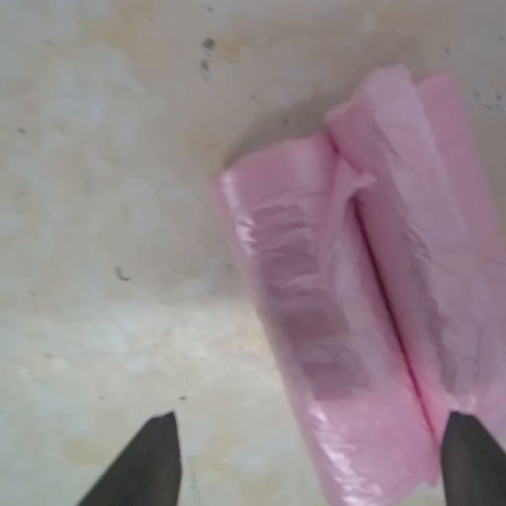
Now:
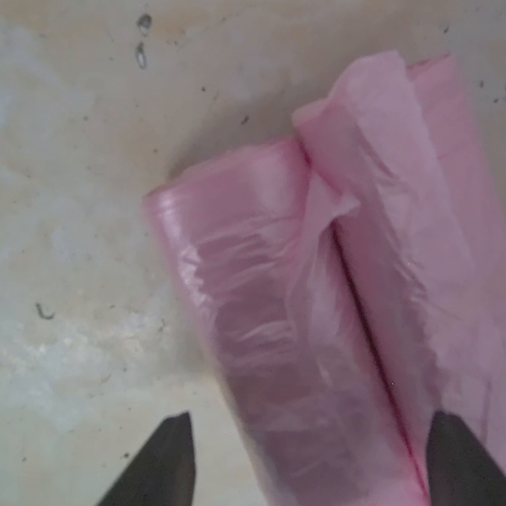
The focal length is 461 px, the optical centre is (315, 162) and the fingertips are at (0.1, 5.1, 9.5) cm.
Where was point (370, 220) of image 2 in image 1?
[384, 193]
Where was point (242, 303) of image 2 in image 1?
[285, 258]
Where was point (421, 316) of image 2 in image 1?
[424, 271]
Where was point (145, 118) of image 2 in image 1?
[207, 120]
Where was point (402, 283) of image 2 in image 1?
[409, 243]
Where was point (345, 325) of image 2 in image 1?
[364, 278]
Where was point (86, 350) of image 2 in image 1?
[154, 307]
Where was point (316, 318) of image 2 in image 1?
[341, 272]
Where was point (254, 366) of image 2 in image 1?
[292, 309]
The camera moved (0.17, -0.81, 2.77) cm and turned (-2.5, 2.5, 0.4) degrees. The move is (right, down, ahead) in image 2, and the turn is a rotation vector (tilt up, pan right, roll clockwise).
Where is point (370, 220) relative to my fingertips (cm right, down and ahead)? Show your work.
In image 1: (384, 193)
Lens distortion: small
Without the rotation = (384, 193) rotated by (2.5, -2.5, -0.4) degrees = (364, 172)
Shift in y = 172 − 220 = -48 px
Pixels from centre = 172 − 162 = 10 px
Depth = (focal length × move down − pixels from centre × move ahead) / shift = (461 × (-0.81) − 10 × 2.77) / (-48) = (-373.41 − 27.7) / (-48) = -401.11 / (-48) = 8.4 cm
Right of the camera = (x − centre x) × depth / focal length = (370 − 315) × 8.4 / 461 = 1.0 cm
Down from the camera = (y − centre y) × depth / focal length = (220 − 162) × 8.4 / 461 = 1.1 cm
From the fingertips = (right, down, depth) − fingertips = (1.0, 1.1, 8.4) − (0.1, 5.1, 9.5) = (0.9, -4.0, -1.1) cm
Between the fingers? no
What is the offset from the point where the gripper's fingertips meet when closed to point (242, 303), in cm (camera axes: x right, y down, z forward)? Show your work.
In image 1: (285, 258)
Lens distortion: small
Without the rotation = (285, 258) rotated by (2.5, -2.5, -0.4) degrees = (266, 238)
Shift in y = 238 − 303 = -65 px
Pixels from centre = 238 − 162 = 76 px
Depth = (focal length × move down − pixels from centre × move ahead) / shift = (461 × (-0.81) − 76 × 2.77) / (-65) = (-373.41 − 210.52) / (-65) = -583.93 / (-65) = 9.0 cm
Right of the camera = (x − centre x) × depth / focal length = (242 − 315) × 9.0 / 461 = -1.4 cm
Down from the camera = (y − centre y) × depth / focal length = (303 − 162) × 9.0 / 461 = 2.8 cm
From the fingertips = (right, down, depth) − fingertips = (-1.4, 2.8, 9.0) − (0.1, 5.1, 9.5) = (-1.5, -2.3, -0.5) cm
Between the fingers? no
